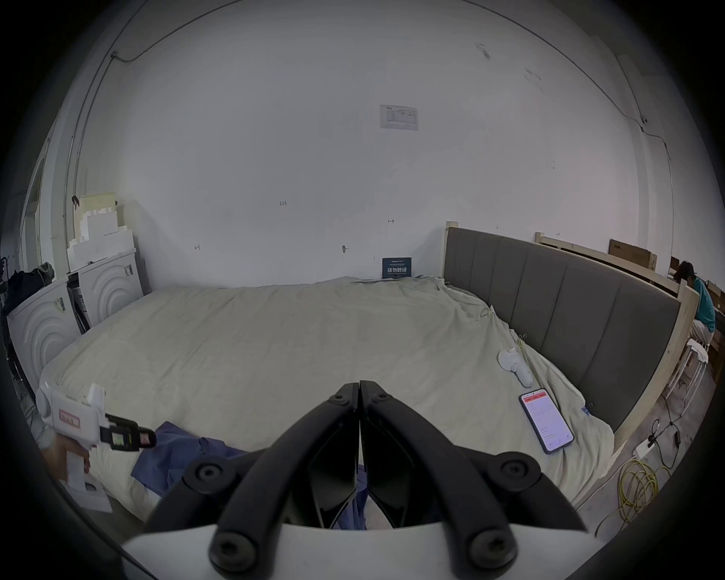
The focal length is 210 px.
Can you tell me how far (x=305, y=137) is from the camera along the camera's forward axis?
3.182 feet

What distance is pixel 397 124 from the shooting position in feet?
3.200

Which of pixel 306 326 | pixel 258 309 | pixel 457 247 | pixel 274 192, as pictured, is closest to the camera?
pixel 306 326

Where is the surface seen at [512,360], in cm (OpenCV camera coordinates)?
(38.3, 17.9, 44.4)

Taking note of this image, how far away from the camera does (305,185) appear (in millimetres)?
1069

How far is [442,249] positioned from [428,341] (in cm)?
82.3

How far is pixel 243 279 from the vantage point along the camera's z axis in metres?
1.214

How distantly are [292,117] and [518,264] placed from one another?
51.77 inches

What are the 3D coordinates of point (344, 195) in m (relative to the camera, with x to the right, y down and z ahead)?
(-0.100, -0.525, 1.106)

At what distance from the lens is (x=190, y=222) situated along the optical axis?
1057 millimetres

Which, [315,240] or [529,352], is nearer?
[529,352]

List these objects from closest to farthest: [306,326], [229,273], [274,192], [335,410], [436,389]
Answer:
1. [335,410]
2. [436,389]
3. [306,326]
4. [274,192]
5. [229,273]

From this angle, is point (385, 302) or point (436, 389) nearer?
point (436, 389)

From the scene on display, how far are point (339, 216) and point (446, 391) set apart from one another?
1.015m

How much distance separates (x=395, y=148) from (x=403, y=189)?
0.251 metres

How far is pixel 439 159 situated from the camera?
41.69 inches

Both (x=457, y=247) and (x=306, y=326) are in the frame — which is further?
(x=457, y=247)

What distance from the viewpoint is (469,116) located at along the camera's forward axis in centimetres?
94.9

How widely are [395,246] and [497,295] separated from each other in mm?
685

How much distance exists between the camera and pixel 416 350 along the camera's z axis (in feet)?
1.832

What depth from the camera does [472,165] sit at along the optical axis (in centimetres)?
107.2

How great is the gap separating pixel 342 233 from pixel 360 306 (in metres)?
0.522

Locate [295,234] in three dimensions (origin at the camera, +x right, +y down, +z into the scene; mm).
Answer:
(-384, -320, 1155)
